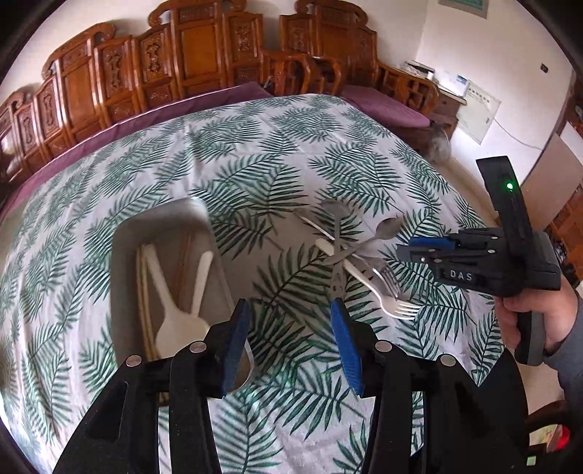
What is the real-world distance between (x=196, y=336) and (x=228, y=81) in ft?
4.091

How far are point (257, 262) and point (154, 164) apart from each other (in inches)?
12.11

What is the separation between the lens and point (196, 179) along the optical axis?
0.333 m

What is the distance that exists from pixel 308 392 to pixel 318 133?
1.541ft

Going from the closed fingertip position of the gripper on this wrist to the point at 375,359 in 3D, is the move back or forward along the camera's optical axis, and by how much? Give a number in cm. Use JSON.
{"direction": "back", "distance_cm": 5.4}

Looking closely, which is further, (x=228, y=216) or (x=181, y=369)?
(x=228, y=216)

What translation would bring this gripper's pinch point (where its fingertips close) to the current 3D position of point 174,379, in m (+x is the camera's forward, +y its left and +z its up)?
(-0.070, 0.040, -0.011)

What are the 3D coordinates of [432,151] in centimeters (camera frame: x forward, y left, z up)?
(133.2, -106.7, 73.0)

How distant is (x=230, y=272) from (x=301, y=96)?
611 mm

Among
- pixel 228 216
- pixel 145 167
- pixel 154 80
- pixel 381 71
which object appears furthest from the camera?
pixel 381 71

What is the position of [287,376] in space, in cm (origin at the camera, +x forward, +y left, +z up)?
(18.9, 0.4, -12.2)

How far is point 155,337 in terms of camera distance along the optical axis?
0.627ft

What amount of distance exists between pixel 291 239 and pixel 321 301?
0.282ft

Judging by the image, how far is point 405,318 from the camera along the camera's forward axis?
0.228 metres

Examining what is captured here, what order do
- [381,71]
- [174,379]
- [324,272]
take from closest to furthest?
[174,379] → [324,272] → [381,71]

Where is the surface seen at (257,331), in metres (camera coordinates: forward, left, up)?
(0.212, 0.033, -0.083)

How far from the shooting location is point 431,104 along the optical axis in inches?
35.01

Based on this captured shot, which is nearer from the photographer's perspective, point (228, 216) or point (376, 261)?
point (376, 261)

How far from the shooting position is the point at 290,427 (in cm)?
15.9

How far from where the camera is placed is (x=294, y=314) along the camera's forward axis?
8.90 inches

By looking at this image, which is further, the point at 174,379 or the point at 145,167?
the point at 145,167

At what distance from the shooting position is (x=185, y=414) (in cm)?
4.7

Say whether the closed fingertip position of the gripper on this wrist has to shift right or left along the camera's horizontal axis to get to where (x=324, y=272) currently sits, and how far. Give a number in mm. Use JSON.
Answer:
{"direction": "right", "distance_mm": 38}

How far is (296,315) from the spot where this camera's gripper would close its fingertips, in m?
0.101

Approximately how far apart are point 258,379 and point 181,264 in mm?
156

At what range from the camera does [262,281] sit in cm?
24.4

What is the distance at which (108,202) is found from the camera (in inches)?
11.73
